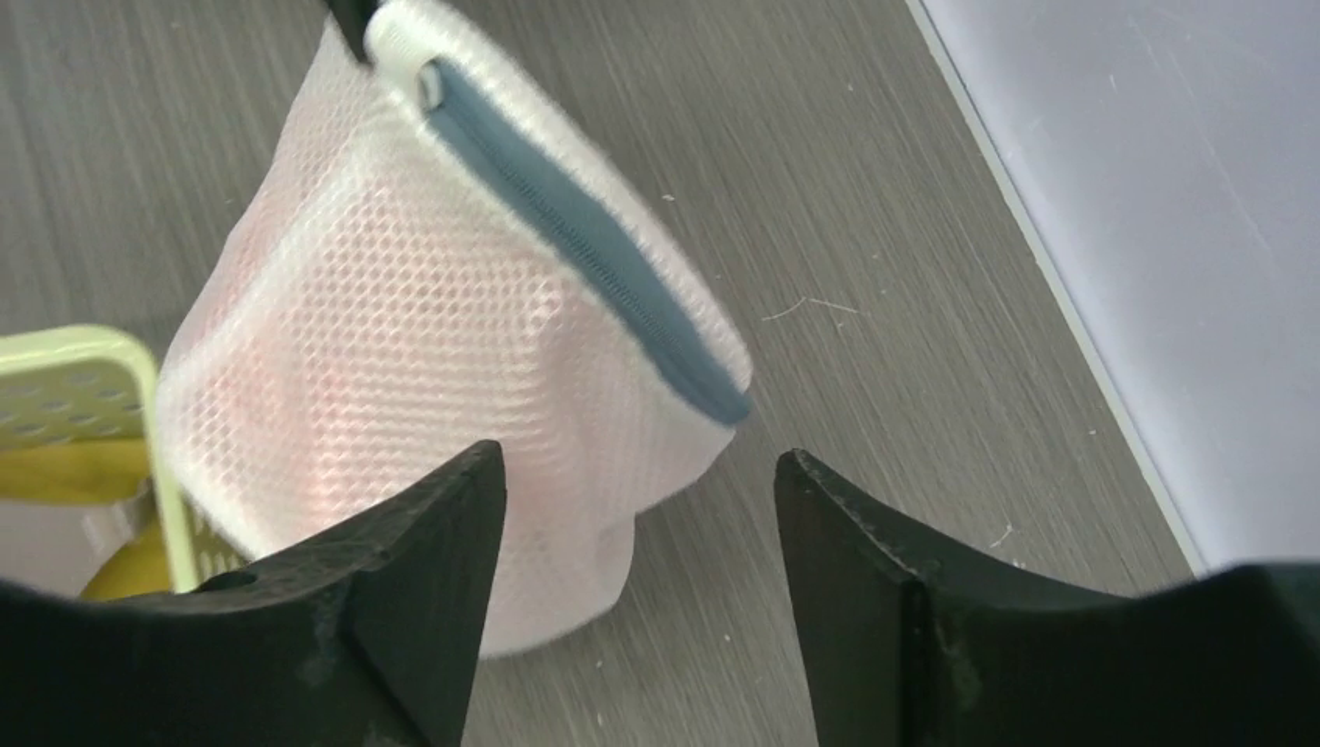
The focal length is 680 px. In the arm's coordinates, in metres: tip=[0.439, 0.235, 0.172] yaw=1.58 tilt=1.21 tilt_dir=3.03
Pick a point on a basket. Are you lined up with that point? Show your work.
Basket: pixel (75, 369)
Where the gripper would land, going straight down: (607, 483)
Offset right in the image ≈ -0.145 m
Offset up in the image ≈ 0.034 m
Image right, in the arm's axes = (cos(yaw), sin(yaw)) = (cos(1.58), sin(1.58)) = (-0.009, 1.000)
Image up, in the arm's axes = (-sin(yaw), cos(yaw)) = (-1.000, -0.009)
Move = offset right × image right + offset up × image up = -0.145 × (-0.009, 1.000) + 0.034 × (-1.000, -0.009) = (-0.033, -0.145) m
New position = tip + move = (0.439, 0.235) + (-0.033, -0.145) = (0.406, 0.090) m
Distance to move = √((-0.033)² + (-0.145)²) = 0.149 m
Lined up (within 0.02 m)? 0.149 ≥ 0.02, so no
